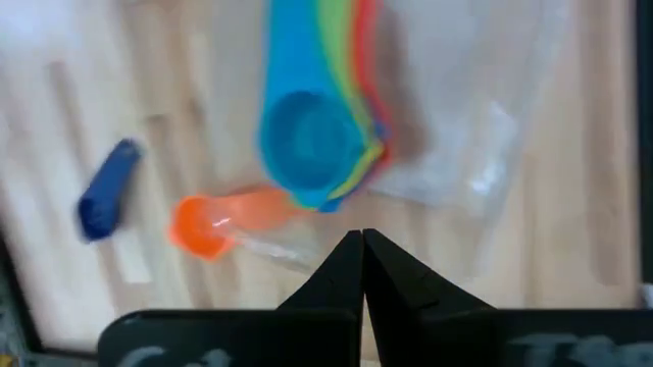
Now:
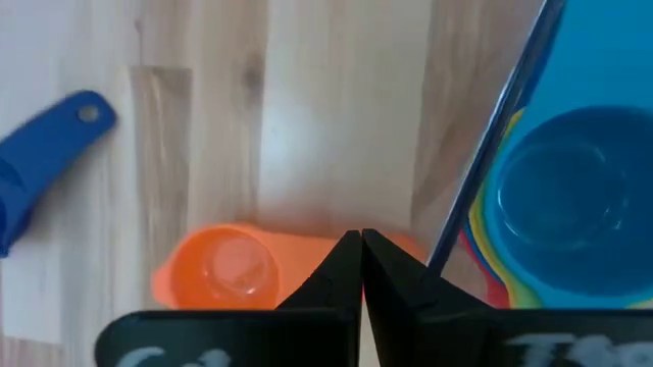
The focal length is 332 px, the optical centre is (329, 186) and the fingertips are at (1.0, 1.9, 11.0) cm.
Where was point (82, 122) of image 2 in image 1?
[124, 158]
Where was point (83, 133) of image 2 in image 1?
[126, 163]
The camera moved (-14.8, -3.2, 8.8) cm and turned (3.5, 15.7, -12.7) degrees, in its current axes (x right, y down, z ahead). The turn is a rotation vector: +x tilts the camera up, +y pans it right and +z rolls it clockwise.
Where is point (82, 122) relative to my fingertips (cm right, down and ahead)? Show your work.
Same point in image 1: (124, 158)
Lens distortion: small
Corrected for the turn = (124, 158) rotated by (-3.5, -15.7, 12.7) degrees = (-15, 107)
Disparity in x = -15 - 82 = -97 px
Pixels from centre = -15 - 329 = -344 px
Depth = (focal length × move right - pixels from centre × move ahead) / disparity = (332 × (-14.8) - (-344) × 8.8) / (-97) = (-4913.6 - (-3027.2)) / (-97) = -1886.4 / (-97) = 19.4 cm
Right of the camera ≈ -14.7 cm
Down from the camera ≈ -3.8 cm
From the fingertips = (right, down, depth) - fingertips = (-14.7, -3.8, 19.4) - (1.0, 1.9, 11.0) = (-15.7, -5.7, 8.4) cm
Between the fingers? no
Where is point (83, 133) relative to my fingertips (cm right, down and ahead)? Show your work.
Same point in image 1: (126, 163)
Lens distortion: small
Corrected for the turn = (126, 163) rotated by (-3.5, -15.7, 12.7) degrees = (-14, 114)
Disparity in x = -14 - 83 = -97 px
Pixels from centre = -14 - 329 = -343 px
Depth = (focal length × move right - pixels from centre × move ahead) / disparity = (332 × (-14.8) - (-343) × 8.8) / (-97) = (-4913.6 - (-3018.4)) / (-97) = -1895.2 / (-97) = 19.5 cm
Right of the camera ≈ -14.7 cm
Down from the camera ≈ -3.2 cm
From the fingertips = (right, down, depth) - fingertips = (-14.7, -3.2, 19.5) - (1.0, 1.9, 11.0) = (-15.7, -5.1, 8.5) cm
Between the fingers? no
